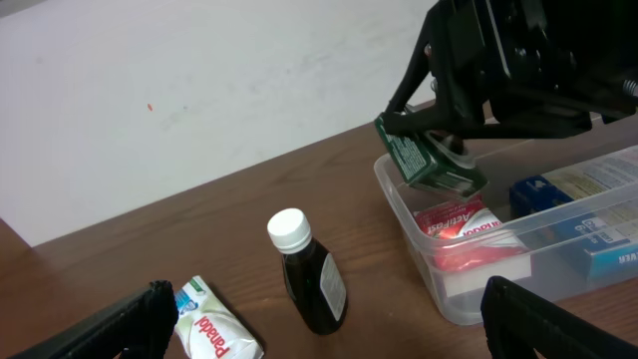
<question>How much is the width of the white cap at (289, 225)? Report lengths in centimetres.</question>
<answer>~3.0 cm.</answer>
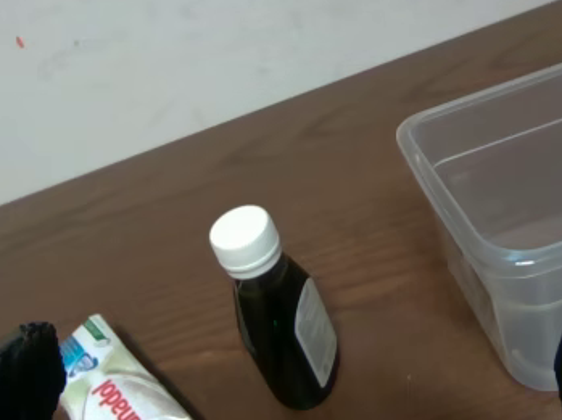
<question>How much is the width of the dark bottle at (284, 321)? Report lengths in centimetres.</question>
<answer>~4.3 cm.</answer>
